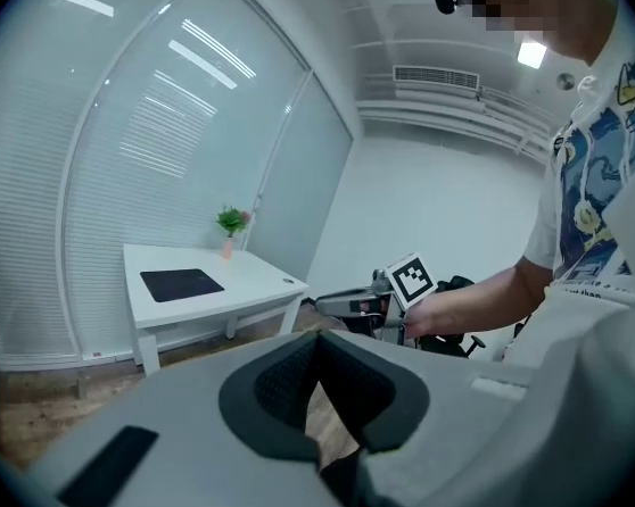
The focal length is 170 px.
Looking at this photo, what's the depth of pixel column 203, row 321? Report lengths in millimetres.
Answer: 488 mm
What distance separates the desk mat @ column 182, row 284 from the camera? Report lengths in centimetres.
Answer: 53.8 cm
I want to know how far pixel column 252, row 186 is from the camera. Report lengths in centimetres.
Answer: 114.2 cm
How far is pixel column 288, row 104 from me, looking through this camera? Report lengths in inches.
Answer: 42.4 in
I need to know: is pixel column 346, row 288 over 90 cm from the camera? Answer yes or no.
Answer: yes
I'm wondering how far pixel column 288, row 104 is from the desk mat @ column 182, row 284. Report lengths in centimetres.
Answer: 143.8 cm
